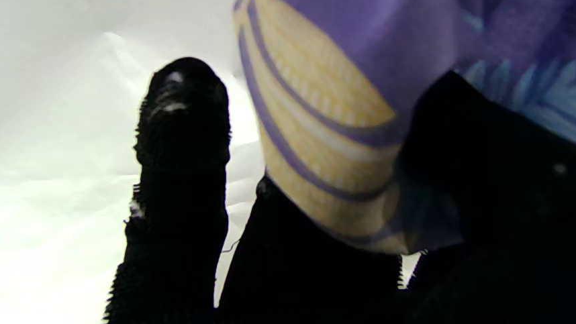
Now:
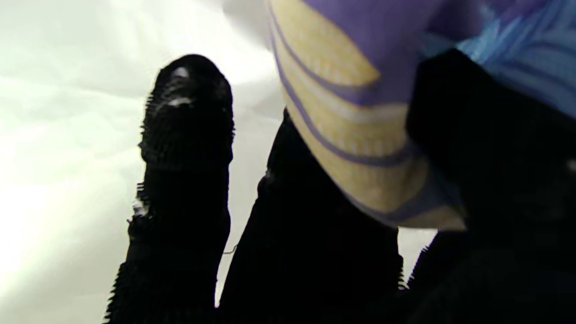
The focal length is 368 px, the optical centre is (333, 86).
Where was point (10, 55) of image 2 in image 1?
[50, 158]
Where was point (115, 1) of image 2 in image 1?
[133, 89]
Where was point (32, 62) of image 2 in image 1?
[70, 160]
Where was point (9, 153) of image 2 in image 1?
[62, 249]
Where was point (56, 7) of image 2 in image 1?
[83, 107]
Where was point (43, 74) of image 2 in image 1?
[81, 169]
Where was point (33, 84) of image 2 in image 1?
[73, 180]
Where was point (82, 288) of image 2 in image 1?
out of view
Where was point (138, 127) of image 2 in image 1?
hidden
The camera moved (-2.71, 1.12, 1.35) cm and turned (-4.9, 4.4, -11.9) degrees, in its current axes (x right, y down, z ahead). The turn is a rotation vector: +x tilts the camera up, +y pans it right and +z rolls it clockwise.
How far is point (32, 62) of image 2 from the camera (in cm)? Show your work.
Same point in image 1: (70, 160)
Lens distortion: small
With the camera's turn undone = (70, 160) rotated by (4.9, -4.4, 11.9) degrees = (20, 70)
Disparity in x = 20 − 32 = -12 px
Pixels from centre = 20 − 333 = -313 px
Depth = (focal length × move right − pixels from centre × move ahead) / disparity = (368 × (-2.71) − (-313) × 1.35) / (-12) = (-997.28 − (-422.55)) / (-12) = -574.73 / (-12) = 47.9 cm
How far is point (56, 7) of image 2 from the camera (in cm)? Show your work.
Same point in image 1: (83, 107)
Lens distortion: small
With the camera's turn undone = (83, 107) rotated by (4.9, -4.4, 11.9) degrees = (43, 18)
Disparity in x = 43 − 56 = -13 px
Pixels from centre = 43 − 333 = -290 px
Depth = (focal length × move right − pixels from centre × move ahead) / disparity = (368 × (-2.71) − (-290) × 1.35) / (-13) = (-997.28 − (-391.5)) / (-13) = -605.78 / (-13) = 46.6 cm
